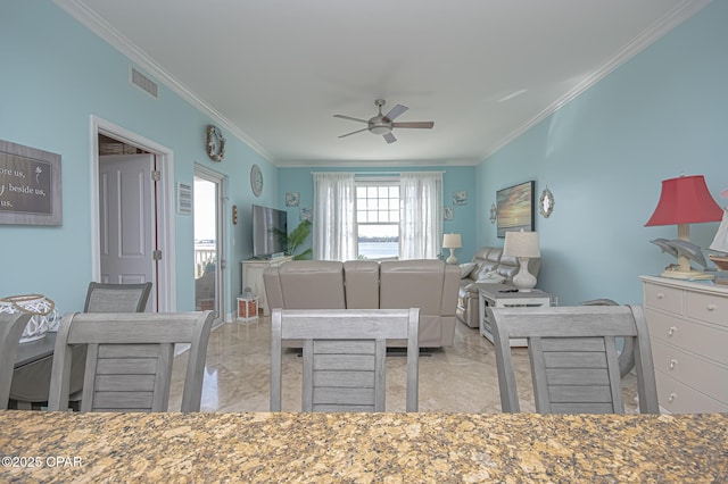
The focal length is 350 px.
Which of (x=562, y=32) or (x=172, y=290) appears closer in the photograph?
(x=562, y=32)

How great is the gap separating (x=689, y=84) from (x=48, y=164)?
406 centimetres

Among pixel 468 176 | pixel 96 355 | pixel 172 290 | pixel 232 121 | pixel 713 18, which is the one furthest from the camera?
pixel 468 176

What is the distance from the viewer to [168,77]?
3262 mm

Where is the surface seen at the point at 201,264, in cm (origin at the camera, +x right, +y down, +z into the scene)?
(-202, 28, 442)

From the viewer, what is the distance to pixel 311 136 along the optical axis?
5367mm

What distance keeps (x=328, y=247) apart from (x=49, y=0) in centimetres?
544

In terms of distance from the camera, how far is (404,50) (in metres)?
2.89

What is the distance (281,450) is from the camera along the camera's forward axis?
562mm

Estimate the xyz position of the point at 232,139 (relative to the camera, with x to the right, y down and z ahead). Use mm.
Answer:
(-1818, -1425, 4906)

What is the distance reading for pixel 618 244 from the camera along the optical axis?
3064 millimetres

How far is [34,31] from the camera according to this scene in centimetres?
202

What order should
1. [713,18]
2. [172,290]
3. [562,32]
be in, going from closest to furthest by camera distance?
[713,18]
[562,32]
[172,290]

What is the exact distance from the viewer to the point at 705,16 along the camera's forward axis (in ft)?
7.37

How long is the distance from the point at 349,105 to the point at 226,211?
216 cm

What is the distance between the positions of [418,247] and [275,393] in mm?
6359

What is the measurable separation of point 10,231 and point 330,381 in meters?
2.07

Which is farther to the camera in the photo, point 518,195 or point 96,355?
point 518,195

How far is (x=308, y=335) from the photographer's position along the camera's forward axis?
0.94m

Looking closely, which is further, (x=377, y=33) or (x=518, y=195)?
(x=518, y=195)

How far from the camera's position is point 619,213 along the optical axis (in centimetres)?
305

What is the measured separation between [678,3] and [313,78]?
277cm

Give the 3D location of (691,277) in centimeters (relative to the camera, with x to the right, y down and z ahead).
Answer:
(180, 20, 195)
